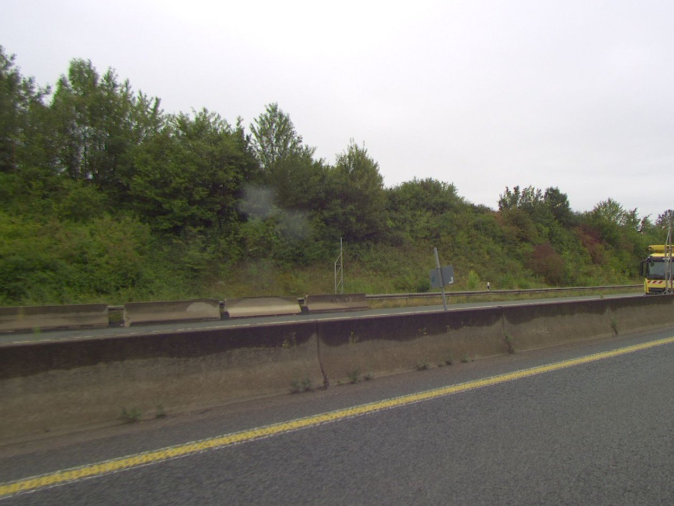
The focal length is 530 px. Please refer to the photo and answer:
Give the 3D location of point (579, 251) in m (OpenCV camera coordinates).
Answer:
(28.13, -0.16, 59.42)

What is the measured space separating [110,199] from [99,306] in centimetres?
1366

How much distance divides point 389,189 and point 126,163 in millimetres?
24056

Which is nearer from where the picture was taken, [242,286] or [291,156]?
[242,286]

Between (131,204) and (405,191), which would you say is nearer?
(131,204)

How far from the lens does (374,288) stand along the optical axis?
34567mm

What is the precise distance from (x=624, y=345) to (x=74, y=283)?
2351 centimetres

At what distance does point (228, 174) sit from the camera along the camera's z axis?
110 feet

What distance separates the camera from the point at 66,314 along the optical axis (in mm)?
20578

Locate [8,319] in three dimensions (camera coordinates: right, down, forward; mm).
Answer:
(-11683, 2286, 19438)

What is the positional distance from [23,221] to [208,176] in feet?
32.4

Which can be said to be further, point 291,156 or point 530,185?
point 530,185

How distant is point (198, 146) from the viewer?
107 feet

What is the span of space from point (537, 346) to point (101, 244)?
23.8 m

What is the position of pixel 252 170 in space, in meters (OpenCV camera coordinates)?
(-5.40, -5.08, 34.23)

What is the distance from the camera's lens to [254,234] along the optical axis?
113 ft

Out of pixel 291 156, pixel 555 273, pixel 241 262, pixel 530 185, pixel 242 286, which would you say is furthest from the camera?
pixel 530 185

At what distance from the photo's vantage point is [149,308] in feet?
73.0

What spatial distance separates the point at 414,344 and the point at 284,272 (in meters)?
27.5

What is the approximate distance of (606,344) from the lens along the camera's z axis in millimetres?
9746

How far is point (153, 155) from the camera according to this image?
33.6 metres

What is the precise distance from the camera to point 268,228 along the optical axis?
3526 centimetres

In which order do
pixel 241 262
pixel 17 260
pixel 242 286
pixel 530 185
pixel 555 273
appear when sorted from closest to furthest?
1. pixel 17 260
2. pixel 242 286
3. pixel 241 262
4. pixel 555 273
5. pixel 530 185
